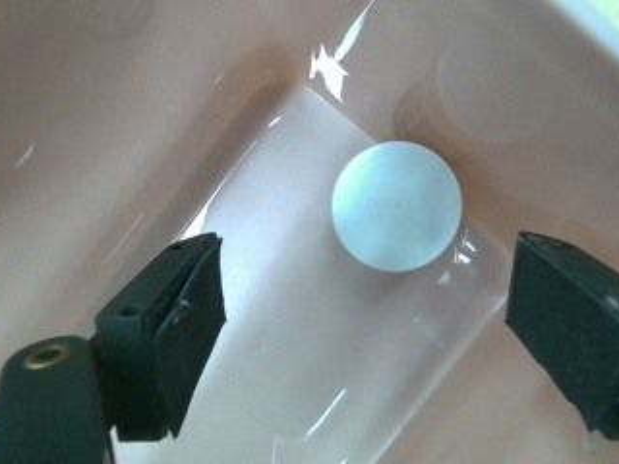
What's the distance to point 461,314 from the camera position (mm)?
About 187 millimeters.
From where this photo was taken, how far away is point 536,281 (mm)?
About 87 millimeters.
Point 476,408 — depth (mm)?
About 171 millimeters.
